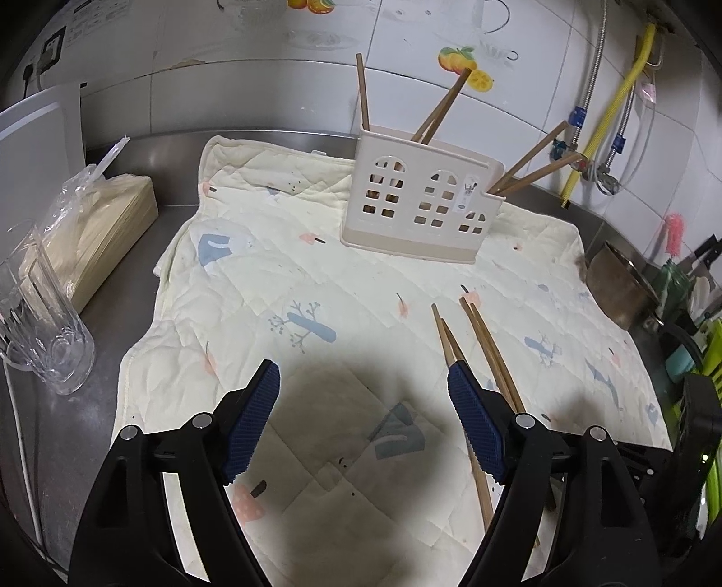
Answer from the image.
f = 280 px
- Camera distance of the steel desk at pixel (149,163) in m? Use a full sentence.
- Looking through the camera, the steel desk at pixel (149,163) is about 0.301 metres away.
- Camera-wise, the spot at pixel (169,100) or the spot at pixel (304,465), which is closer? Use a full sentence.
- Between the spot at pixel (304,465) and the spot at pixel (169,100), the nearer to the camera turns out to be the spot at pixel (304,465).
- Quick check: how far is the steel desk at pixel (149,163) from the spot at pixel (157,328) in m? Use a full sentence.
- The steel desk at pixel (149,163) and the spot at pixel (157,328) are 0.299 metres apart.
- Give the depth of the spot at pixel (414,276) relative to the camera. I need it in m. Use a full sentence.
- Relative to the camera, the spot at pixel (414,276) sits at a depth of 0.323 metres.
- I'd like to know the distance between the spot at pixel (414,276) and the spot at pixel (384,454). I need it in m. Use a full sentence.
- The spot at pixel (414,276) and the spot at pixel (384,454) sit about 0.208 metres from each other.
